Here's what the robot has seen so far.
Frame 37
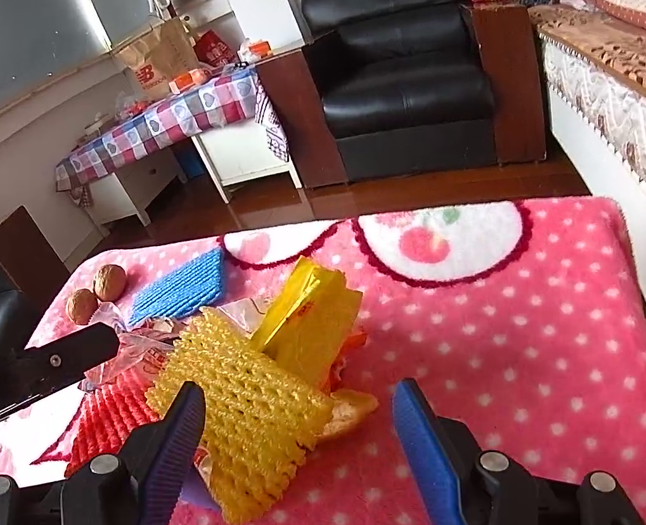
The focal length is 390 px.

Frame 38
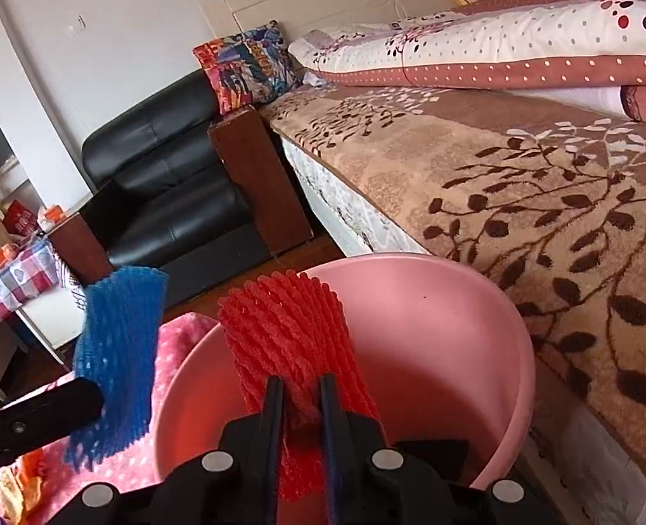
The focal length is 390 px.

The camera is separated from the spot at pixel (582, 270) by 21.4 centimetres.
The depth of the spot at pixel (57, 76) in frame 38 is 149.4 centimetres.
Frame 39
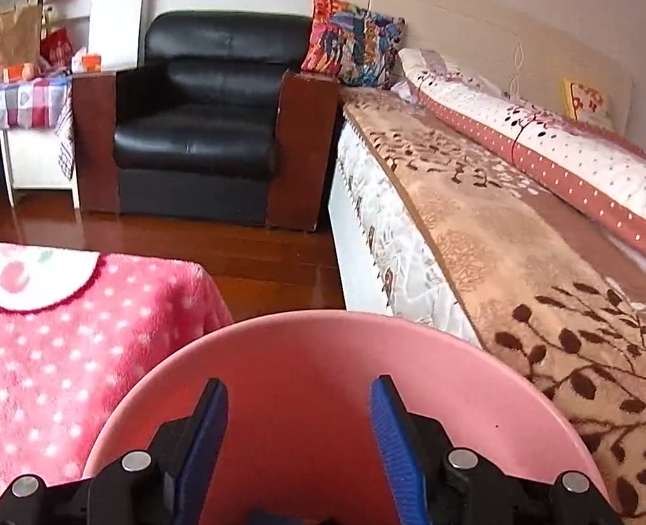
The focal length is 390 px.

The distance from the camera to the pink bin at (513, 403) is 17.6 centimetres.
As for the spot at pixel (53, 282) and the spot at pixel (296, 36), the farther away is the spot at pixel (296, 36).
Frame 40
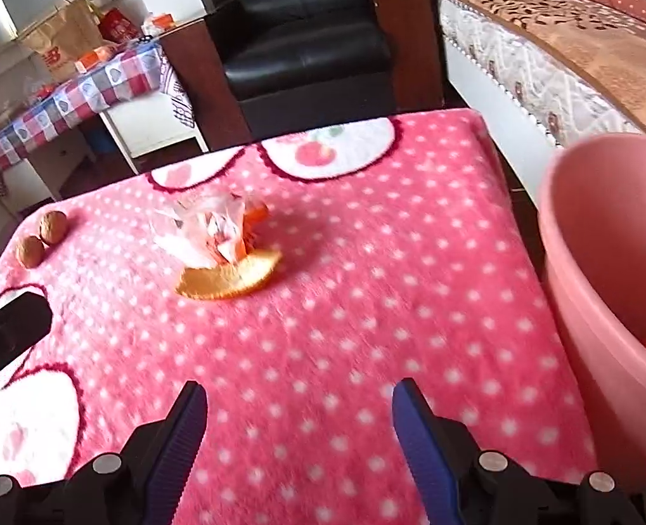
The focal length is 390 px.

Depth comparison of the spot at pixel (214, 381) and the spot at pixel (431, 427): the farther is the spot at pixel (214, 381).
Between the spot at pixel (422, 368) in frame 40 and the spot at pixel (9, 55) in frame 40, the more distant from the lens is the spot at pixel (9, 55) in frame 40.
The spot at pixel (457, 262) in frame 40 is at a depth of 20.7 centimetres.
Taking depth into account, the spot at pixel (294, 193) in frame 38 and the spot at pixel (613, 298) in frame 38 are 124.3 centimetres apart.
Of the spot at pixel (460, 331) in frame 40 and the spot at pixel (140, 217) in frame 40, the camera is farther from the spot at pixel (140, 217) in frame 40.
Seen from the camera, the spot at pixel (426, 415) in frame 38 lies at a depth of 27.9 centimetres.
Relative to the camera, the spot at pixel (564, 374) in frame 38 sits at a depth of 19.4 centimetres.
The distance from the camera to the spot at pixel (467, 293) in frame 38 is 22.3 centimetres.
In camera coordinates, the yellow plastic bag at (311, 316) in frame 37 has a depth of 15.7 centimetres.
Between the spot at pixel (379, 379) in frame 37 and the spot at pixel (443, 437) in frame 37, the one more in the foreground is the spot at pixel (443, 437) in frame 37.
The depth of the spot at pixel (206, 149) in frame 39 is 116.4 centimetres.
